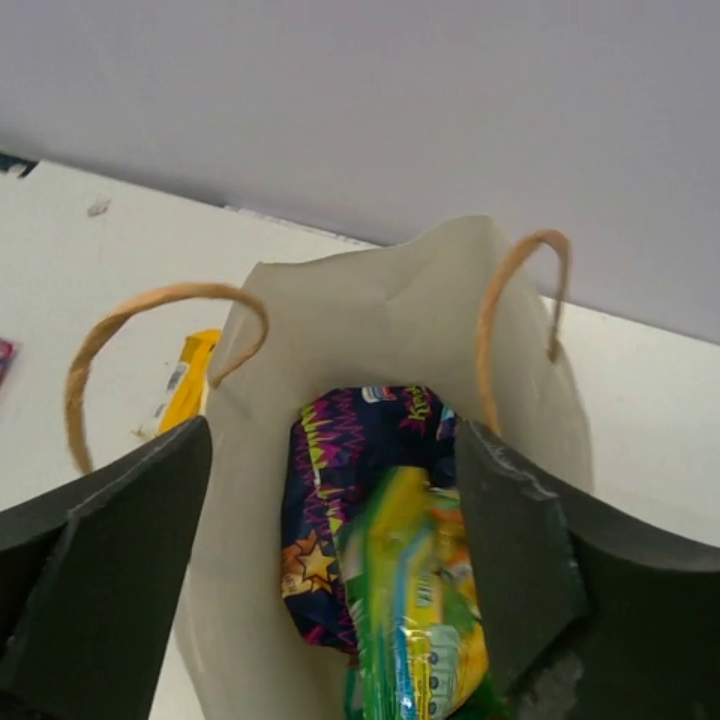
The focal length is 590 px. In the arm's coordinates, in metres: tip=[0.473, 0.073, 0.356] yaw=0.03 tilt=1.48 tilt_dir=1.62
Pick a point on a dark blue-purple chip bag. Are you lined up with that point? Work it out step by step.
Dark blue-purple chip bag: pixel (354, 434)
Where the gripper would land, going straight down: (389, 566)
Gap right in the image ~ -0.021 m
Gap up in the image ~ 0.085 m
Image right, in the arm's axes = (cos(yaw), sin(yaw)) = (cos(0.03), sin(0.03)) = (1.000, 0.030)
Image up, in the arm's axes = (-sin(yaw), cos(yaw)) = (-0.030, 1.000)
Move = gap right * image right + gap up * image up = -0.021 * (1.000, 0.030) + 0.085 * (-0.030, 1.000) = (-0.024, 0.084) m
Target = tip + move = (0.473, 0.073) + (-0.024, 0.084) = (0.449, 0.157) m
Distance to move = sqrt((-0.024)**2 + 0.084**2) = 0.087 m
Lined up (within 0.02 m)? 0.087 >= 0.02, so no
